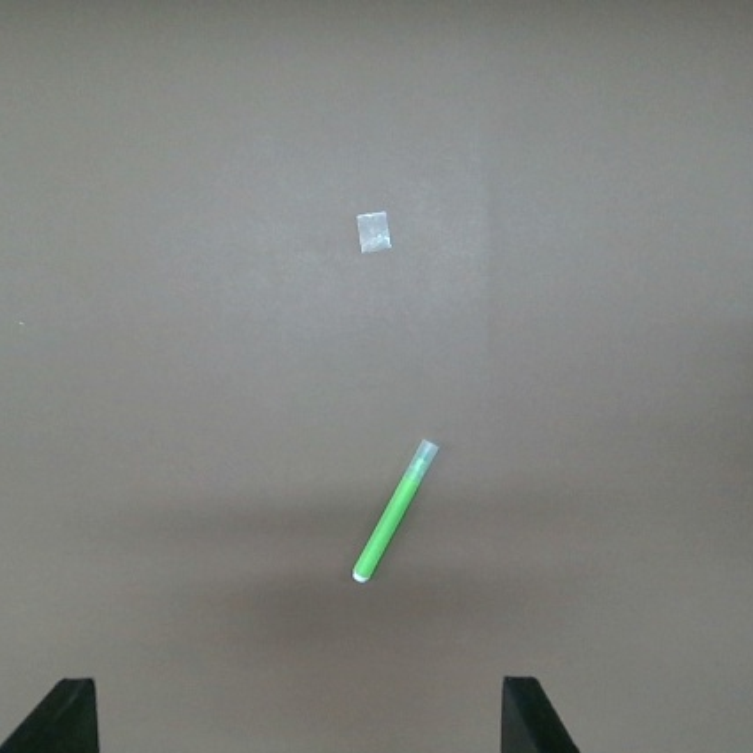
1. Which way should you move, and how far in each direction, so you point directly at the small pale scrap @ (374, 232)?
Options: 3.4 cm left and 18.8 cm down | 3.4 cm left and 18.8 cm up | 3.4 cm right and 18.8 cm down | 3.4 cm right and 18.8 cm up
3.4 cm right and 18.8 cm up
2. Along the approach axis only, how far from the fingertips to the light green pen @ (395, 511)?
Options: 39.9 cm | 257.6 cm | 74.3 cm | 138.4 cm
39.9 cm
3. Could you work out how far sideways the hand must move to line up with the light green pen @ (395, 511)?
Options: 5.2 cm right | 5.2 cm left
5.2 cm right
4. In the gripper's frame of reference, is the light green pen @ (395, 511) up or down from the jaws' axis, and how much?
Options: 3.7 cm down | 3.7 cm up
3.7 cm down
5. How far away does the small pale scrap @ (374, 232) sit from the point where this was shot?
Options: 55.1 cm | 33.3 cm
55.1 cm
